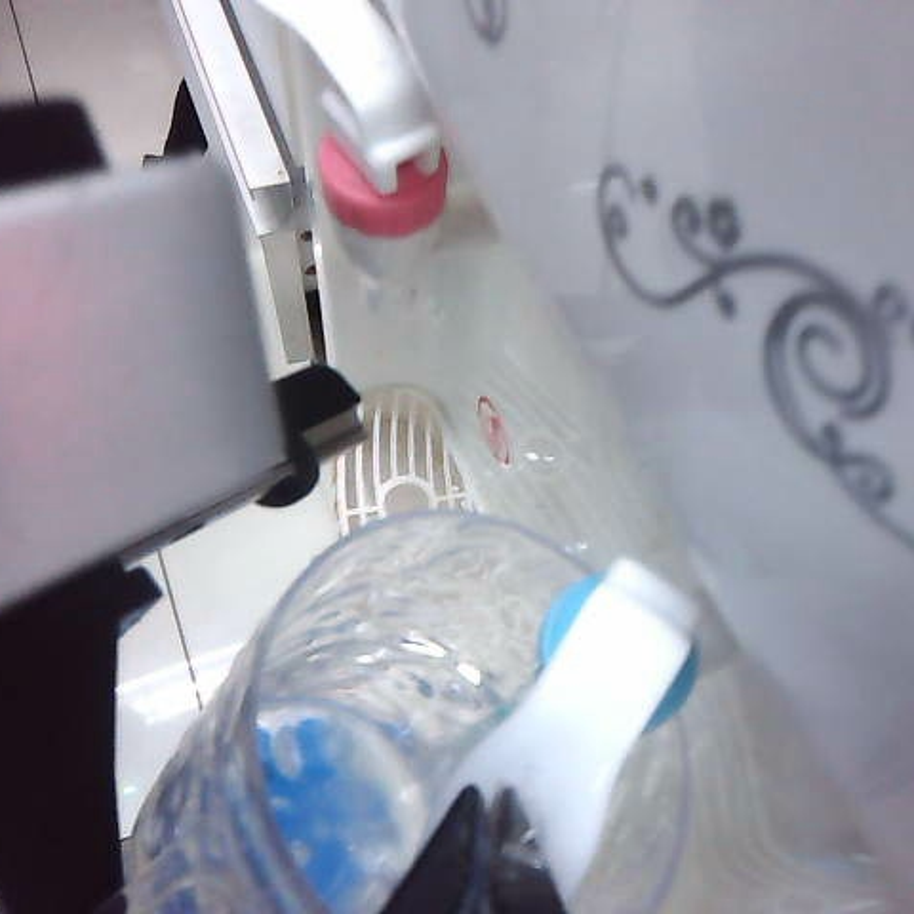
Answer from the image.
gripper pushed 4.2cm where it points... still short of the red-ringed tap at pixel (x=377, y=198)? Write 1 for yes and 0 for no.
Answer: 1
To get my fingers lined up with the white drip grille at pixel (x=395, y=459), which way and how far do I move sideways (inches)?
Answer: From here, 2.6in left.
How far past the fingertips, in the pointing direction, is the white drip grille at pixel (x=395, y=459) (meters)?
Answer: 0.243m.
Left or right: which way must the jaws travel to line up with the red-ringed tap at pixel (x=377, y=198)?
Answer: Should be left.
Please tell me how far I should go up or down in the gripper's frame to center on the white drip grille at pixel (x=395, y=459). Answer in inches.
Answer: It's 4.3in down.
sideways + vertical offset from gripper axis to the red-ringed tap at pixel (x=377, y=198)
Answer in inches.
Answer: Move the gripper 1.1in left and 1.4in up.
